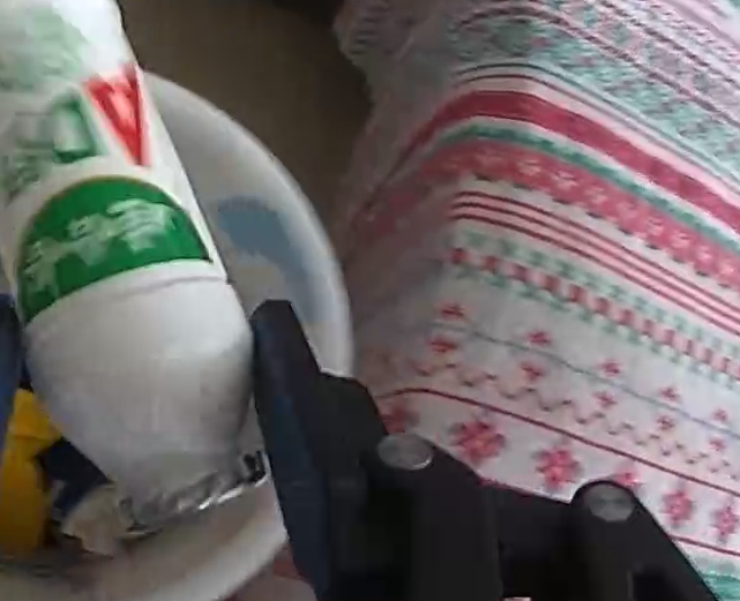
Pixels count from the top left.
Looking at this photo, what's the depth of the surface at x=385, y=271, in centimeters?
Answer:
26.0 centimeters
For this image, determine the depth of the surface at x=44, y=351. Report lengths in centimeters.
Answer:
9.8 centimeters
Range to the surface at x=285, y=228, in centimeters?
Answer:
22.0 centimeters
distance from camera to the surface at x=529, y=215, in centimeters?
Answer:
23.6 centimeters
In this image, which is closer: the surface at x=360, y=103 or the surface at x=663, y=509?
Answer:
the surface at x=663, y=509
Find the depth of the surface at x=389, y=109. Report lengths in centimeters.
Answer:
34.1 centimeters
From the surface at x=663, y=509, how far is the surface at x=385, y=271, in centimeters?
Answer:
13.3 centimeters
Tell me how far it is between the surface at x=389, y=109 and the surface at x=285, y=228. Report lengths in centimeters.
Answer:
14.4 centimeters
